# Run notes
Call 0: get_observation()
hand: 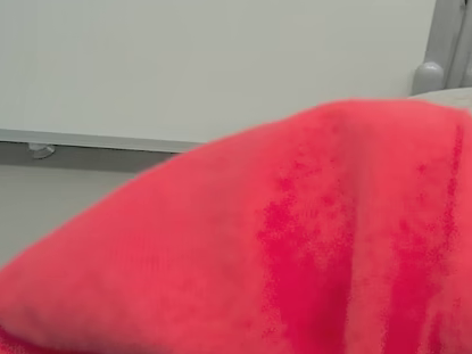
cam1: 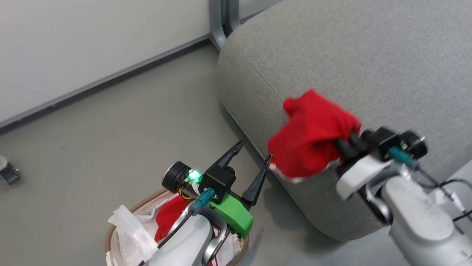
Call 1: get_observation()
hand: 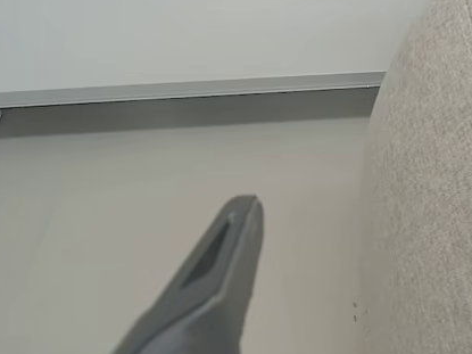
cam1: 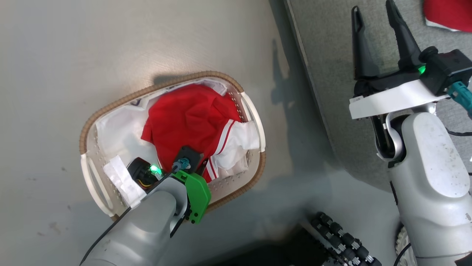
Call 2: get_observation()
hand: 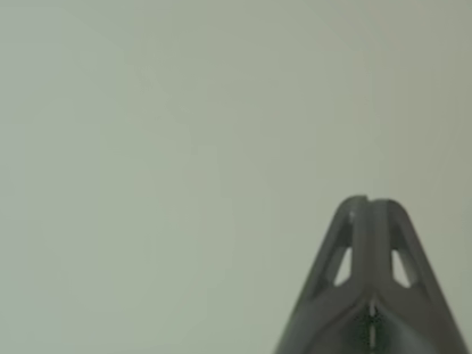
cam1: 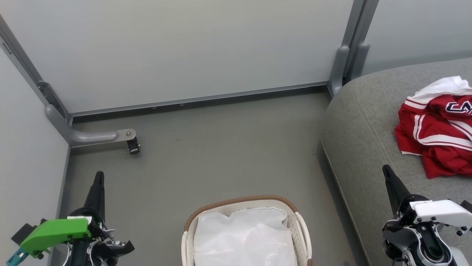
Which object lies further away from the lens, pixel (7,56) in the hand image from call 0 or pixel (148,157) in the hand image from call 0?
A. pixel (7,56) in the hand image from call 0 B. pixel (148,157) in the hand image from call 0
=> B
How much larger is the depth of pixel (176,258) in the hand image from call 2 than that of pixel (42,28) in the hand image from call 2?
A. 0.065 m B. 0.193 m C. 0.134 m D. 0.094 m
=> C
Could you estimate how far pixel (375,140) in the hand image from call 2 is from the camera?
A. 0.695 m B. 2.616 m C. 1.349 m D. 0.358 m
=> A
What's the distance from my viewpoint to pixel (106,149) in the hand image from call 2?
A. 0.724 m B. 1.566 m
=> A
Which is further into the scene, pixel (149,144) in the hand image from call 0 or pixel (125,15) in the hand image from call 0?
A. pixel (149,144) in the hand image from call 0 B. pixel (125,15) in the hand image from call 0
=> A
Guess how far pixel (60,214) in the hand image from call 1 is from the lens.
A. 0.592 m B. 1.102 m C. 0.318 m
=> A
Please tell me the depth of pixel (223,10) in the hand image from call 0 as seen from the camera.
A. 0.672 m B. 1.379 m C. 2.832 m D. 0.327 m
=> A
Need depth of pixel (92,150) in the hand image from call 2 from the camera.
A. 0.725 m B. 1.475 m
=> A
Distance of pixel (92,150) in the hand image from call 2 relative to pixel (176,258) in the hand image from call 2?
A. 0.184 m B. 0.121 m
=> A
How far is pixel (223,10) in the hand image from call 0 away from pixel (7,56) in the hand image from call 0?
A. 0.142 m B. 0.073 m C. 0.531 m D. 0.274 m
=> D
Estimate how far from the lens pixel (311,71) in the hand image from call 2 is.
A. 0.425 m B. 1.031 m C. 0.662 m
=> C
